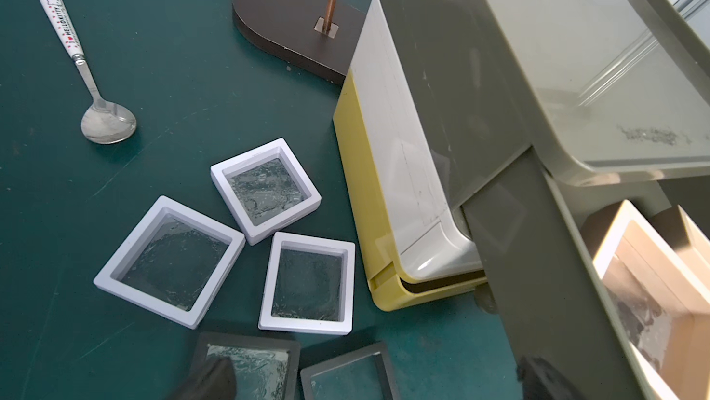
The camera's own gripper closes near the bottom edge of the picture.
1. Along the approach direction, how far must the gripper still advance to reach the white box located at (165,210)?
Approximately 151 millimetres
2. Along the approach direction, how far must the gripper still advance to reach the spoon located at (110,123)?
Approximately 192 millimetres
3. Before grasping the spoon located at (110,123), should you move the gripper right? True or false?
False
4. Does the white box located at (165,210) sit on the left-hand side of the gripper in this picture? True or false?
True
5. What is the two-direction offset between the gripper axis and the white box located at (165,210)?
Left by 160 millimetres, then down by 31 millimetres
